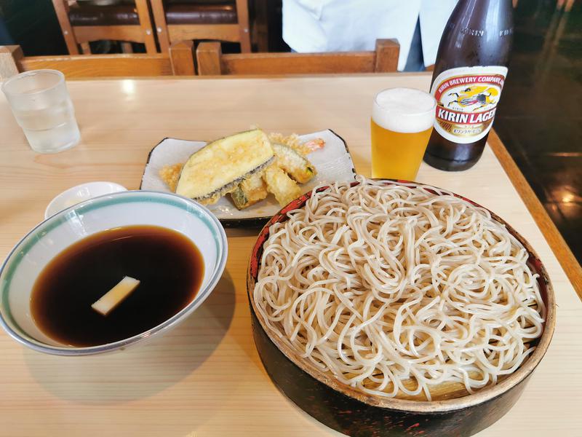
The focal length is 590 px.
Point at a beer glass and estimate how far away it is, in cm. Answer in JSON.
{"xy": [400, 132], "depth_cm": 55.4}
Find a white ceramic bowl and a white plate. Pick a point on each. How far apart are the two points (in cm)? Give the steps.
White ceramic bowl: pixel (81, 195), depth: about 56.9 cm
White plate: pixel (262, 210), depth: about 55.8 cm
Offset in the image plane: about 17.6 cm
Depth offset = 56.9 - 55.8 = 1.1 cm
Distance = sqrt(offset in the image plane^2 + depth offset^2) = sqrt(17.6^2 + 1.1^2) = 17.6 cm
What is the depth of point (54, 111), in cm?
64.3
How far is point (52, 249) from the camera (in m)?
0.472
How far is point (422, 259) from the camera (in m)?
0.451
